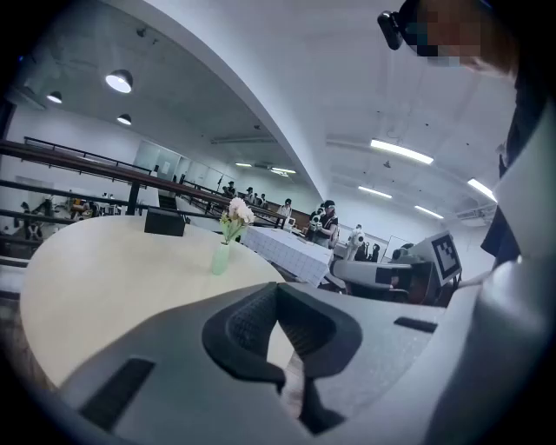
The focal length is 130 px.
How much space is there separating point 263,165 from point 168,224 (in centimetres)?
549.5

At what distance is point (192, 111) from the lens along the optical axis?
2924mm

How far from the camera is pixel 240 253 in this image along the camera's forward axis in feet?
2.41

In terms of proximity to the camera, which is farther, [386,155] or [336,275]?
[386,155]

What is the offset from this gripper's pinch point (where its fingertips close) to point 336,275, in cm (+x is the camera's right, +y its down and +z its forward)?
(6.5, 1.4, 4.0)

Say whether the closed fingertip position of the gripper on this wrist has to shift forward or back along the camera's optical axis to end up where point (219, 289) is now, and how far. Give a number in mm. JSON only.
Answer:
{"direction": "forward", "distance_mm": 267}

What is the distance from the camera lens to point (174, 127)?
331.2cm

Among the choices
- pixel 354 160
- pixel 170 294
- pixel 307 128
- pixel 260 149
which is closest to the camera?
pixel 170 294

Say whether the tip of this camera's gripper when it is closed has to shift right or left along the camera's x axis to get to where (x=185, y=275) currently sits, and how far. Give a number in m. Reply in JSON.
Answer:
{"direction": "left", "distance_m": 0.313}

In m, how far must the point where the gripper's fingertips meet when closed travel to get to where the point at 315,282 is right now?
1.19

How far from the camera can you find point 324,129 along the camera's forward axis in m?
2.89

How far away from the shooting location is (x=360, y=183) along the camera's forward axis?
460.9 centimetres

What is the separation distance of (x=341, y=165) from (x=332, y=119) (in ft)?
6.68

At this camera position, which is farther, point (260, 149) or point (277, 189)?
point (277, 189)

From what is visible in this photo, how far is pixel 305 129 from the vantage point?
2.18 m

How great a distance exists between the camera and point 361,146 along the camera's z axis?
9.213 ft

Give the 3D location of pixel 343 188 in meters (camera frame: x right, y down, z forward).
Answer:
(2.800, -1.426, 5.173)

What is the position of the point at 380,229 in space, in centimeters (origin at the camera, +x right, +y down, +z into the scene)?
(421.6, 31.1, 456.7)

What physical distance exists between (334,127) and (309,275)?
3449 millimetres

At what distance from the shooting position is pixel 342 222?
5083 mm

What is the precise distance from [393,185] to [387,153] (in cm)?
198.1

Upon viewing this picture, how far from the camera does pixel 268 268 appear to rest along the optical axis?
0.69m

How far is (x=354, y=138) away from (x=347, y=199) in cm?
275.7

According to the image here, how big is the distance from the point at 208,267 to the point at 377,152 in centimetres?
415.1

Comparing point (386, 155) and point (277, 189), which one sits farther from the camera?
point (277, 189)

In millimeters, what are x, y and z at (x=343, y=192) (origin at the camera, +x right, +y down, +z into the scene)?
(2783, -1232, 5164)

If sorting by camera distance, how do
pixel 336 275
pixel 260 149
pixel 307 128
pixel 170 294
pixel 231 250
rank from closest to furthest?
pixel 336 275
pixel 170 294
pixel 231 250
pixel 307 128
pixel 260 149
